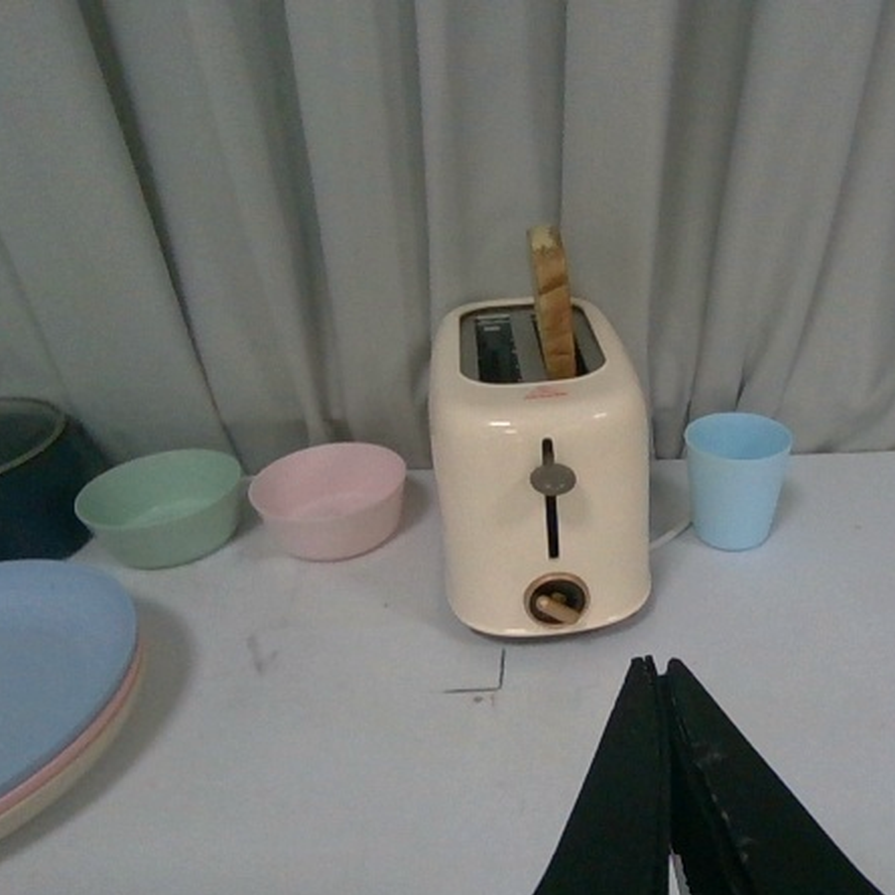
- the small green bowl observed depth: 57.1 cm
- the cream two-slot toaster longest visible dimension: 20.1 cm
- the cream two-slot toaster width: 12.3 cm
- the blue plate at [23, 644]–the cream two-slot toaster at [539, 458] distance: 35.4 cm
